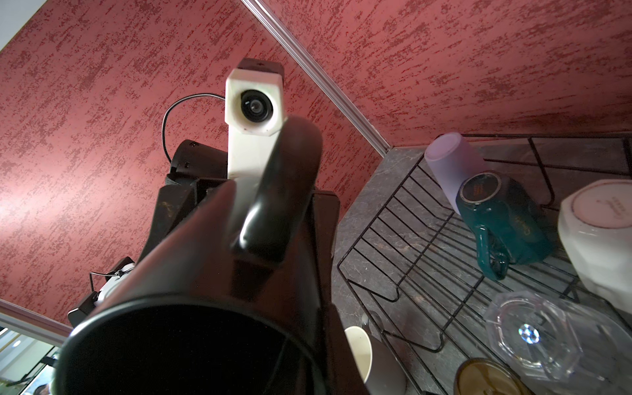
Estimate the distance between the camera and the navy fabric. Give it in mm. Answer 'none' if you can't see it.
none
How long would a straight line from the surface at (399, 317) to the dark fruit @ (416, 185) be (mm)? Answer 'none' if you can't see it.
none
For the surface at (559, 320) and the surface at (313, 75), which is farther from the camera?
the surface at (313, 75)
How far away does the surface at (343, 312) sit from the point where this was shot (mm)?
I'd say 531 mm.
At which pixel can you see a dark teal cup, and how far away, in mm? Answer 'none' if you can't see it.
(506, 219), 267 mm
